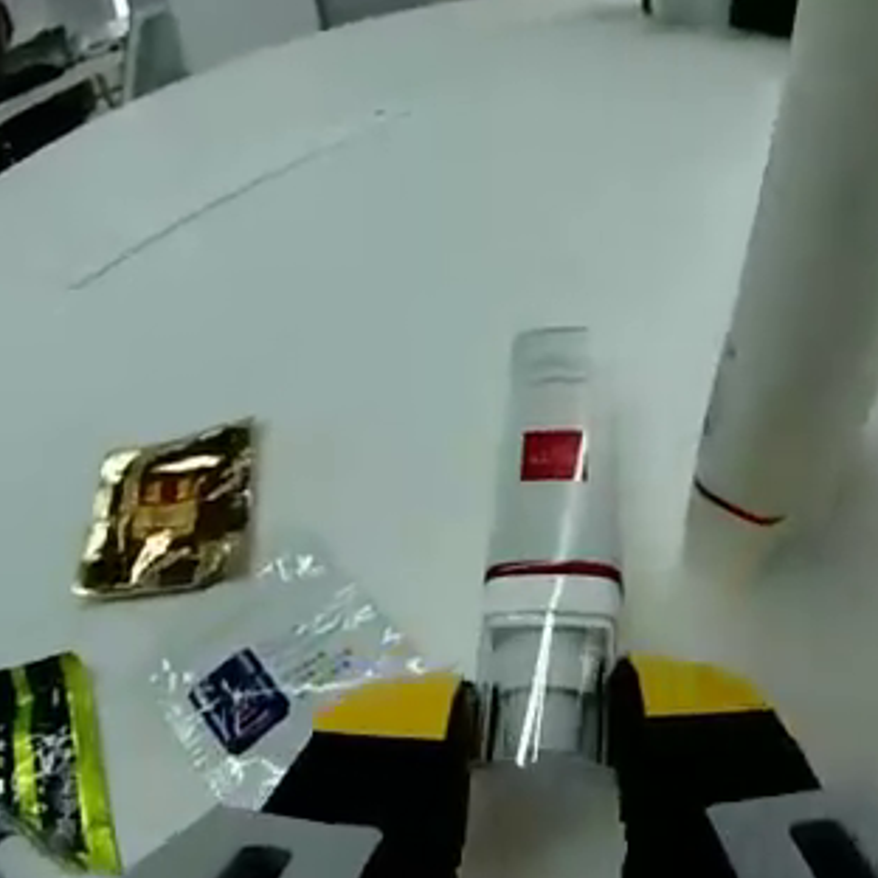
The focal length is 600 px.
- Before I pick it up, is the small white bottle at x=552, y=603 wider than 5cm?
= no
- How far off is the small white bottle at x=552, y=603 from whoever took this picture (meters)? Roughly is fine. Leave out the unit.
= 0.10
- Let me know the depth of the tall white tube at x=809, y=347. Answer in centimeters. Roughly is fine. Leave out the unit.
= 9
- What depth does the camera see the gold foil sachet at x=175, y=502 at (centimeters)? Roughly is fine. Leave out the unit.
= 17
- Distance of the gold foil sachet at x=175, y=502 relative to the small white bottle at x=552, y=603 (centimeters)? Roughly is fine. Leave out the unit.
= 13
